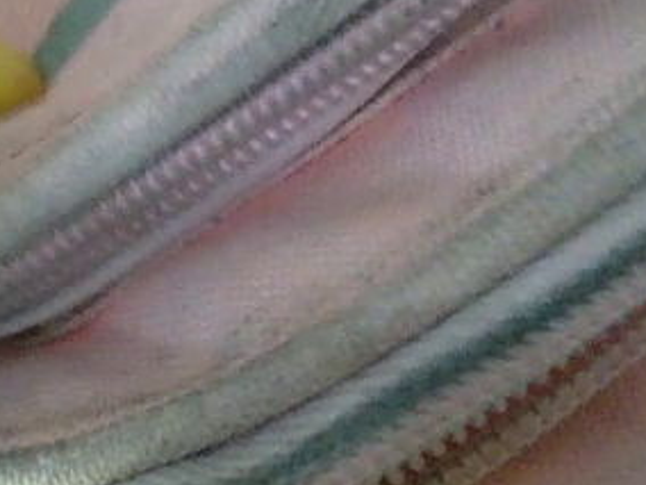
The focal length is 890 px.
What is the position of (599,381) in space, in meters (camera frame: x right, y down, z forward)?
(0.021, 0.011, 0.073)

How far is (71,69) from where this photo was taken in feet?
0.350

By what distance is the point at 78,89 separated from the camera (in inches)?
4.14

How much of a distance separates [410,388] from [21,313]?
0.040 metres

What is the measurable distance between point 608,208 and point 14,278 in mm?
54

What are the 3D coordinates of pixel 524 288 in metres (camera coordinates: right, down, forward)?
(0.015, 0.003, 0.071)

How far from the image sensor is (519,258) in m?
0.071

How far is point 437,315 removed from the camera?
72 mm

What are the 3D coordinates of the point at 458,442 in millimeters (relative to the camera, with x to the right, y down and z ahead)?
(10, 15, 72)

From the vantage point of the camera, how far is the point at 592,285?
7.1 cm

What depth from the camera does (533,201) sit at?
72mm

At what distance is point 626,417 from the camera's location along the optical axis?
7.7 centimetres

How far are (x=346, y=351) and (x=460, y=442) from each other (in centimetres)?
1.1

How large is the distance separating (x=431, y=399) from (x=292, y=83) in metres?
0.029

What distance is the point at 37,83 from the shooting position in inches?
4.20

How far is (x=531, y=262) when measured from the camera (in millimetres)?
71
